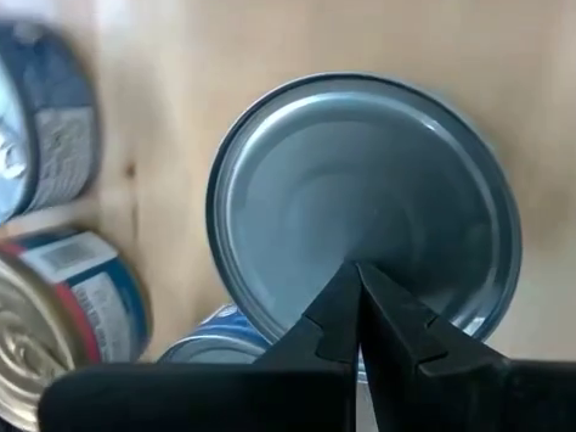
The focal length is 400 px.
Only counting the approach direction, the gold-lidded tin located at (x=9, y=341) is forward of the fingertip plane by 2.7 cm.
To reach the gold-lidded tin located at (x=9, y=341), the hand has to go left.
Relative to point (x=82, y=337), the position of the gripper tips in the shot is higher.
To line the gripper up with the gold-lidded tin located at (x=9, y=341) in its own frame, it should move 13.2 cm left and 4.1 cm down.
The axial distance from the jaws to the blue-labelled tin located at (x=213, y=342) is 0.7 cm.
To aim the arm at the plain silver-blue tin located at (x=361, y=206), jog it 0.1 cm left and 2.2 cm up.
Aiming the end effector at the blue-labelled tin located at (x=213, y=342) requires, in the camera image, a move down.
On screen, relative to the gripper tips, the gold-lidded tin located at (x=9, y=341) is lower.
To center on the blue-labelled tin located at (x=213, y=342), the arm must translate left.
